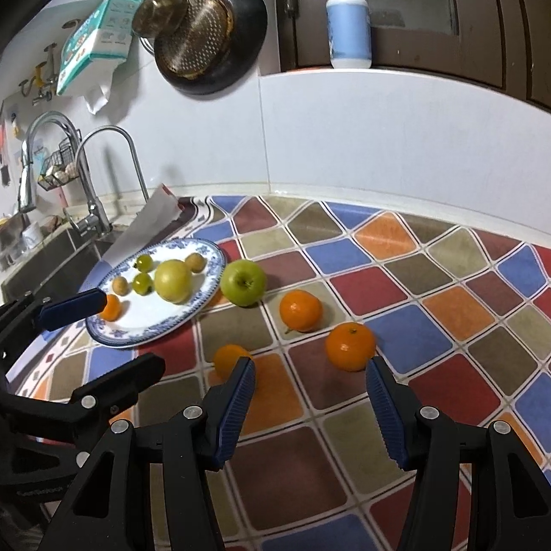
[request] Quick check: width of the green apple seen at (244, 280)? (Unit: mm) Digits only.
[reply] 47
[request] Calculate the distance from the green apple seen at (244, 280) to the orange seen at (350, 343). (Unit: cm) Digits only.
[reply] 12.5
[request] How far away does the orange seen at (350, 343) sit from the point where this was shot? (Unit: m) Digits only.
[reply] 0.200
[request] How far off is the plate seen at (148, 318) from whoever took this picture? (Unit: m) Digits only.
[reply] 0.265
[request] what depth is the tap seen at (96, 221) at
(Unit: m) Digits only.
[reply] 0.493
